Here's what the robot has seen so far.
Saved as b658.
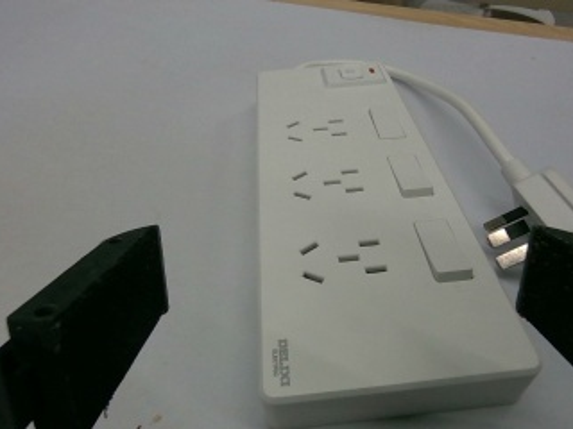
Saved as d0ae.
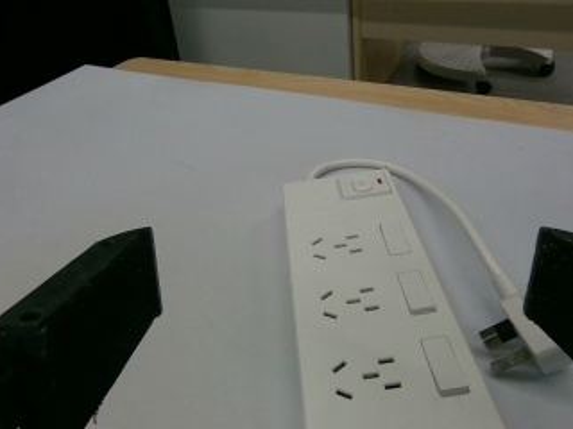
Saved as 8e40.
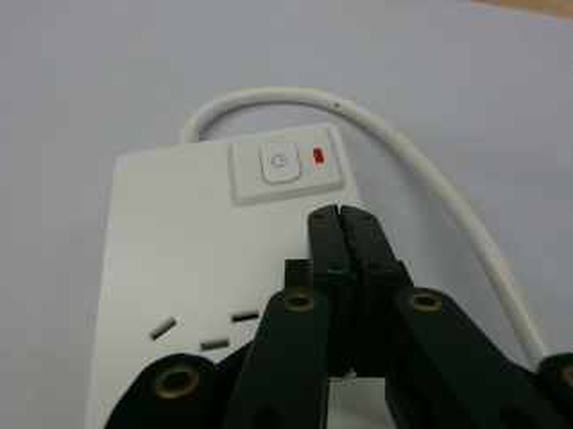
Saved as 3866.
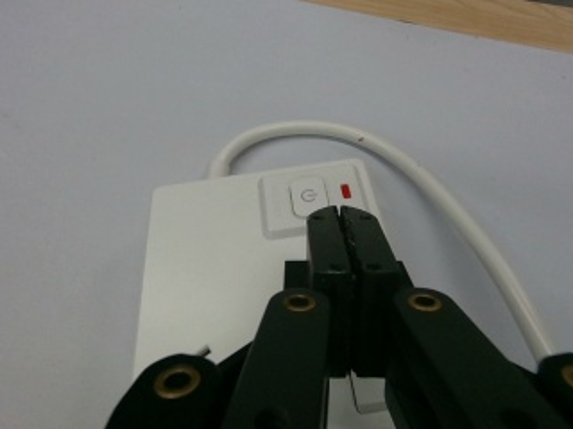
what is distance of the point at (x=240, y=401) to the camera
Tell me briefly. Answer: That's 5.1 cm.
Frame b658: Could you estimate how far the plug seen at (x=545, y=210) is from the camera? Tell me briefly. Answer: About 14.6 cm.
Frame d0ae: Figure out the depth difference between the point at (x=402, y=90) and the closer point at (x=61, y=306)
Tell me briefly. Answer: That's about 43.6 cm.
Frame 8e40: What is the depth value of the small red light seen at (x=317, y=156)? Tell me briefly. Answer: 13.6 cm from the camera.
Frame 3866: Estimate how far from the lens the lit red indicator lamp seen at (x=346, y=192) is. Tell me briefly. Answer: Depth: 14.2 cm.
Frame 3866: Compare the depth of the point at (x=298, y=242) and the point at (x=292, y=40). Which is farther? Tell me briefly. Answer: My answer is the point at (x=292, y=40).
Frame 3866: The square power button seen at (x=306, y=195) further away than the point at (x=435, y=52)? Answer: No
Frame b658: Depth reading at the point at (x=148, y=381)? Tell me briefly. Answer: Its depth is about 14.4 cm.
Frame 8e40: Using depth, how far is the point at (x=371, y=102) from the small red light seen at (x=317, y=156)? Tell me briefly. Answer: About 6.6 cm apart.
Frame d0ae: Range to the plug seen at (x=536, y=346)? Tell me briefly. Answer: Somewhere near 17.8 cm.
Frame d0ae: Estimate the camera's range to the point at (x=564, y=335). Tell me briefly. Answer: The camera is 8.1 cm from the point at (x=564, y=335).
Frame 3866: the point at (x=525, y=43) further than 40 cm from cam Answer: No
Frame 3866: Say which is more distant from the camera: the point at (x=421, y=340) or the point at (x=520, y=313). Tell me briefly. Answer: Probably the point at (x=520, y=313).
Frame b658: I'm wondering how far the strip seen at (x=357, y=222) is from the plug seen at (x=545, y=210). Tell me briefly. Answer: 7.3 cm or so.
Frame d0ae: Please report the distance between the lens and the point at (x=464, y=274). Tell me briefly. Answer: 24.9 cm.
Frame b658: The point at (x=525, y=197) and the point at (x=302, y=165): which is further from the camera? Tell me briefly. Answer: The point at (x=302, y=165) is deeper.
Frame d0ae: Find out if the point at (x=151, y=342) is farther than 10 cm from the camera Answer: Yes
